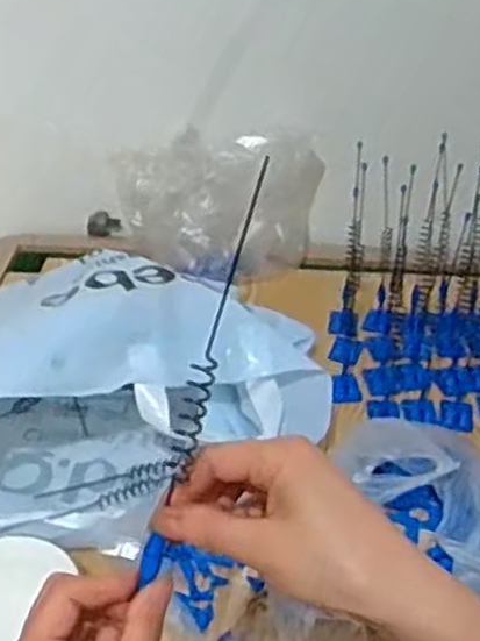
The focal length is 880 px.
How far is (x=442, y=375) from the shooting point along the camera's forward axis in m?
0.985

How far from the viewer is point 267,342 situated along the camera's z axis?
0.842 meters

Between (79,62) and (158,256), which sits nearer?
(158,256)

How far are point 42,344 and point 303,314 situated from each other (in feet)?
1.316

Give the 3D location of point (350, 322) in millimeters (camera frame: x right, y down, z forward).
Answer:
(133, 3, 1067)

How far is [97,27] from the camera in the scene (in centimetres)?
126.3

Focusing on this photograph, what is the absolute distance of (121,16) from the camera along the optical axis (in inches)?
49.62

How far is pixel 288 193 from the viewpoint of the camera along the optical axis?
1.156m

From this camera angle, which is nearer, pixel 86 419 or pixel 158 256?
pixel 86 419

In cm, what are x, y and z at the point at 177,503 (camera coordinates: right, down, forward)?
(-2.9, 8.4, 40.2)

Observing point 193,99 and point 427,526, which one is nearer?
point 427,526

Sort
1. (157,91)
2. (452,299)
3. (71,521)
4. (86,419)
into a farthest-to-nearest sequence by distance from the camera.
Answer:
(157,91), (452,299), (86,419), (71,521)

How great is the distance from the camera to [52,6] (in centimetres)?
126.8

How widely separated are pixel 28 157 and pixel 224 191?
361 millimetres

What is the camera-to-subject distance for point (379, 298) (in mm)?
1057

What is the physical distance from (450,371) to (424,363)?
32mm

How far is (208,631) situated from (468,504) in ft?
0.821

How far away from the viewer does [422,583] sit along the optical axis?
14.27 inches

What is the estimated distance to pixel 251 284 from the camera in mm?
1133

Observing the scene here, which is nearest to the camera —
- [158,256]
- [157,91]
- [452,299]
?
[452,299]

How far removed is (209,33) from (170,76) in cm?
8.1

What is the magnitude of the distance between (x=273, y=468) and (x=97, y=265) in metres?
0.553

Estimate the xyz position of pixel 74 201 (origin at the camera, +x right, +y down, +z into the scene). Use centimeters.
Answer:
(-24.0, -17.2, 129.6)
